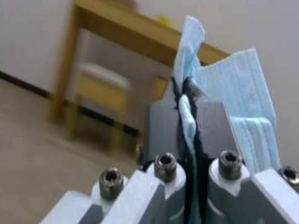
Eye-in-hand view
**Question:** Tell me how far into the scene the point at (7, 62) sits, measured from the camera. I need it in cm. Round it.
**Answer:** 237 cm

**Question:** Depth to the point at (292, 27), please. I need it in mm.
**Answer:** 2272 mm

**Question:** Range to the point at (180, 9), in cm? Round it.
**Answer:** 228 cm

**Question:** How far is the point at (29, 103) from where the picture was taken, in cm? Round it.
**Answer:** 218 cm

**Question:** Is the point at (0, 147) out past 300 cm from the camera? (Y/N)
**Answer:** N

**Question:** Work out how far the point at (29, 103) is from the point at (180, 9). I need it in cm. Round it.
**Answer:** 137 cm

